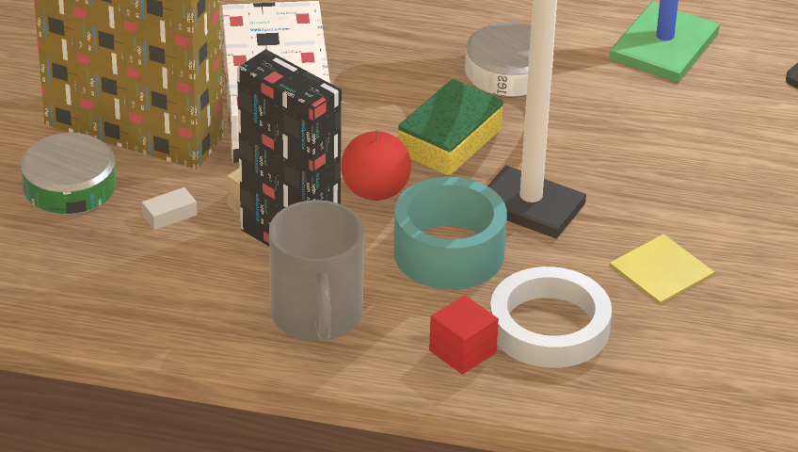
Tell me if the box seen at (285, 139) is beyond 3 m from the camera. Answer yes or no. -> No.
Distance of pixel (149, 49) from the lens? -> About 2.29 m.
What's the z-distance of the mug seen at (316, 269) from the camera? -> About 2.13 m.
